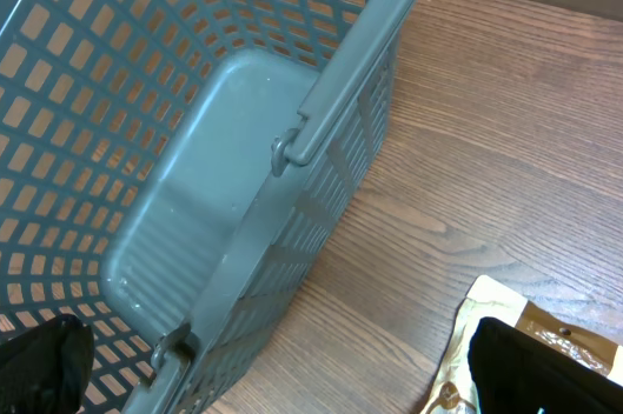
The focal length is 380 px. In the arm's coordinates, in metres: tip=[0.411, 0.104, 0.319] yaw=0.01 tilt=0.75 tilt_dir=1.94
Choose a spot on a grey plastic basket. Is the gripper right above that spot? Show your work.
Grey plastic basket: pixel (140, 137)
Going straight down, the gripper lands at: (369, 307)
Gap right in the picture: about -0.239 m
Gap up in the picture: about 0.187 m
Picture right, in the arm's axes = (cos(yaw), sin(yaw)) = (cos(0.01), sin(0.01)) = (1.000, 0.010)
Picture up, in the arm's axes = (-sin(yaw), cos(yaw)) = (-0.010, 1.000)
Move = gap right * picture right + gap up * picture up = -0.239 * (1.000, 0.010) + 0.187 * (-0.010, 1.000) = (-0.241, 0.185) m
Goal = tip + move = (0.411, 0.104) + (-0.241, 0.185) = (0.170, 0.289) m
Length of the move = sqrt((-0.241)^2 + 0.185^2) = 0.304 m
Lined up (within 0.02 m)? 0.304 >= 0.02, so no
